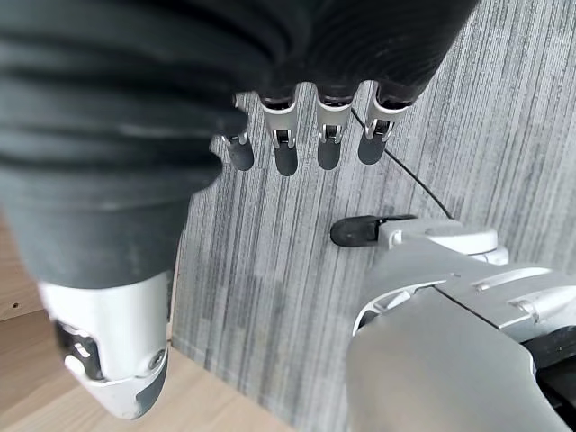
Q: What depth does the camera see pixel <510, 200> at? Answer in mm.
A: 535 millimeters
Q: the camera and pixel <403, 315> less than 300 millimeters apart? Answer yes or no.
A: yes
Q: Let me know the depth of pixel <23, 362>. Answer in mm.
A: 524 millimeters
Q: Estimate, in the real 3D scene, the distance from pixel <23, 362> to pixel <537, 178>. Answer in mm.
A: 1002 millimeters
Q: From where this photo was taken, how far away is pixel <537, 178>? Answer in mm.
A: 520 millimeters
Q: distance camera pixel <445, 108>
Answer in mm.
A: 544 millimeters
Q: So how far away from us is pixel <497, 160> in this picture? Answer in mm.
A: 533 millimeters
Q: how far away is pixel <451, 202> from the camera in this shot
Answer in mm.
A: 561 millimeters
